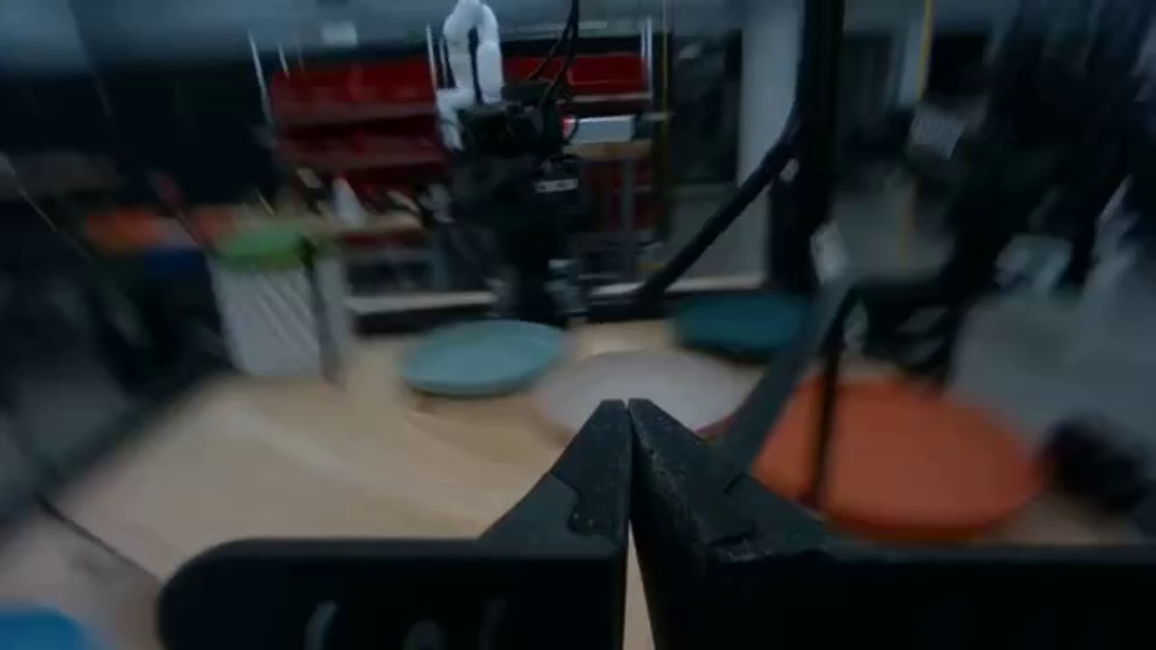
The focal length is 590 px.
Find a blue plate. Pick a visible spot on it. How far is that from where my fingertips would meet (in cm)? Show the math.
Where the fingertips would meet: at (637, 433), depth ≈ 11.0 cm
Blue plate: at (475, 360), depth ≈ 64.9 cm
Forward = object depth - fingertip depth = 64.9 - 11.0 = 53.9 cm
Right of the fingertips ≈ -12.8 cm
Down from the fingertips ≈ 1.3 cm
Distance = √(forward² + right² + down²) = √(53.9² + (-12.8)² + 1.3²) = 55.4 cm
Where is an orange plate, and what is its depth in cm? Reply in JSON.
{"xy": [936, 475], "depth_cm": 41.0}
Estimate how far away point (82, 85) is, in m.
3.62
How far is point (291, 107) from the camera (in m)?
3.98
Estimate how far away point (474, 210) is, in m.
0.55
